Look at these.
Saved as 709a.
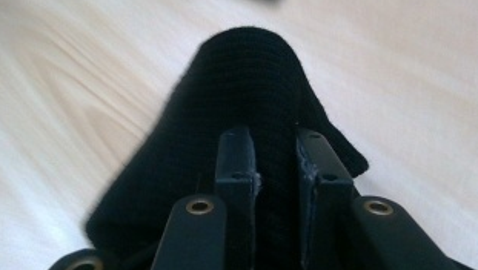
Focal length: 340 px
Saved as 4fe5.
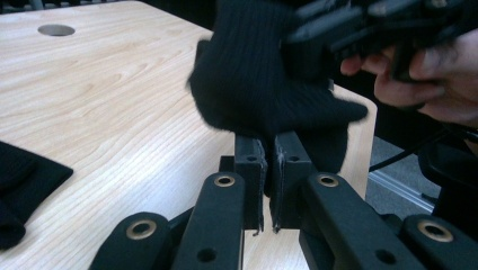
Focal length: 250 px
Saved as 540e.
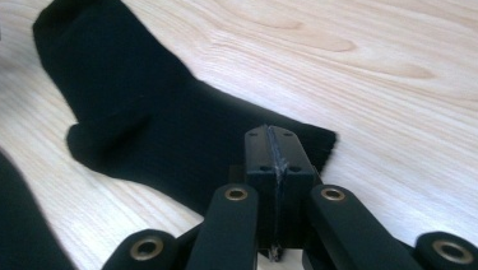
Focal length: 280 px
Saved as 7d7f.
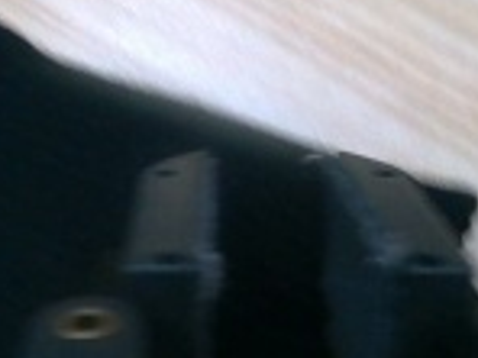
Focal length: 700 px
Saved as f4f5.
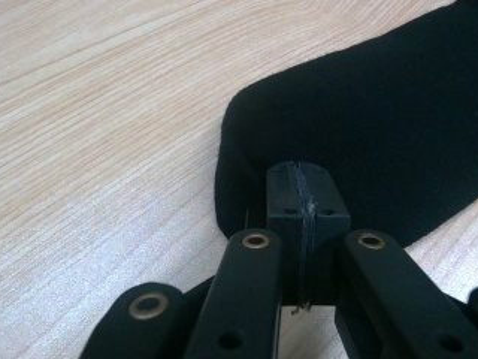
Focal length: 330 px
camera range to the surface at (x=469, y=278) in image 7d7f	7.3 cm
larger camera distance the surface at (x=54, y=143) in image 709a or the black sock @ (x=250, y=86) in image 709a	the surface at (x=54, y=143) in image 709a
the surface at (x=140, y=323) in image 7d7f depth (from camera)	7.0 cm
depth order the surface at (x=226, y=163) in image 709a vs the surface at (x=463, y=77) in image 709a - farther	the surface at (x=463, y=77) in image 709a
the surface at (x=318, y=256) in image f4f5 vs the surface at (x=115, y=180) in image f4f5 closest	the surface at (x=318, y=256) in image f4f5
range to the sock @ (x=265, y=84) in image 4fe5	11.1 cm
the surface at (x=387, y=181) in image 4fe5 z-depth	118.4 cm
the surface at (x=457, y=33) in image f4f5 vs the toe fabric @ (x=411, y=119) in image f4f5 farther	the surface at (x=457, y=33) in image f4f5
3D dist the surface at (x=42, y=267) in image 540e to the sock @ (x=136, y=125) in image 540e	9.0 cm
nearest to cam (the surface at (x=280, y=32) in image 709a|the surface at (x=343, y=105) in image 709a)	the surface at (x=343, y=105) in image 709a
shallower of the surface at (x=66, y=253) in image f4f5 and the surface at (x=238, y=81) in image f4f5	the surface at (x=66, y=253) in image f4f5
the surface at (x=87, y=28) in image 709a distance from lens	19.3 cm
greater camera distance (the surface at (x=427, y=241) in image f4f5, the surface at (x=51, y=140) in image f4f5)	the surface at (x=51, y=140) in image f4f5
